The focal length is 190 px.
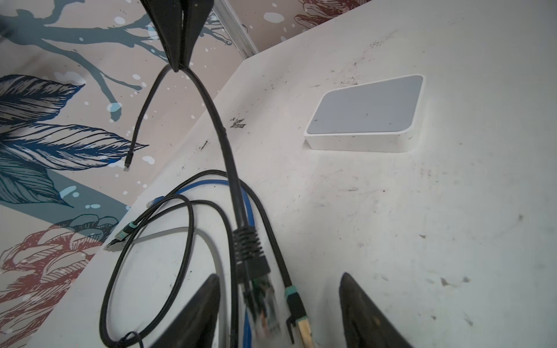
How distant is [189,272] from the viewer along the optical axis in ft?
0.743

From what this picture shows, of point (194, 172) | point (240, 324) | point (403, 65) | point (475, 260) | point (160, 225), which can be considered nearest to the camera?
point (475, 260)

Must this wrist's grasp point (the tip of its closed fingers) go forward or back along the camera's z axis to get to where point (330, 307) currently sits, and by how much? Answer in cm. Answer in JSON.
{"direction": "forward", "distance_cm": 3.9}

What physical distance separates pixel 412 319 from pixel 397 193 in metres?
0.076

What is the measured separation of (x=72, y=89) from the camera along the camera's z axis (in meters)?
0.410

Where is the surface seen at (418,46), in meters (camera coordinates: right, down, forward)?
(0.166, -0.135, 0.230)

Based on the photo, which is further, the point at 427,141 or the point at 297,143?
the point at 297,143

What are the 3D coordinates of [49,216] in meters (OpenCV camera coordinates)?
(-0.464, 0.090, 0.397)

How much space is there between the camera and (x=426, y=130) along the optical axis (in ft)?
0.546

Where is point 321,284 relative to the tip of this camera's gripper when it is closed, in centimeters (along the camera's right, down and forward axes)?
(3.3, 2.8, 5.1)

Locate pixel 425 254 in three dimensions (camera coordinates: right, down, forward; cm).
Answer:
(9.3, 4.9, 12.2)

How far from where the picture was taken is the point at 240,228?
0.103 meters

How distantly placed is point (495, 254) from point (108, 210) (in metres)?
0.626

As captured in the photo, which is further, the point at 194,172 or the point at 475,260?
the point at 194,172

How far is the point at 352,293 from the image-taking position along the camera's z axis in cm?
7.9

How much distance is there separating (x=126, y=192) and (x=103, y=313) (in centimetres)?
29.0

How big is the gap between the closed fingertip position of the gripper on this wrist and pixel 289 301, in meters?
0.058

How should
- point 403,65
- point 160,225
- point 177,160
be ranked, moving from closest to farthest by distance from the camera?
point 403,65, point 160,225, point 177,160

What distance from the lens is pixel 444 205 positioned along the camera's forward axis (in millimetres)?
131

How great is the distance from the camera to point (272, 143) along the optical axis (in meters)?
0.283

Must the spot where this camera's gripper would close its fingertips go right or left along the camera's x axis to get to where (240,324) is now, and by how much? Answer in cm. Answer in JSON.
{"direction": "left", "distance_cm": 2.9}

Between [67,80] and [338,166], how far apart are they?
0.565 metres

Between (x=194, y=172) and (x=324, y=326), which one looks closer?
(x=324, y=326)

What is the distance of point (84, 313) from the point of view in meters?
0.304

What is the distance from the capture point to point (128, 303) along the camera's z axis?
0.257 m

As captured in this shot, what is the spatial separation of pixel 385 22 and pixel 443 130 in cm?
22.9

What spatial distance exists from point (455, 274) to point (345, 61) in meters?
0.284
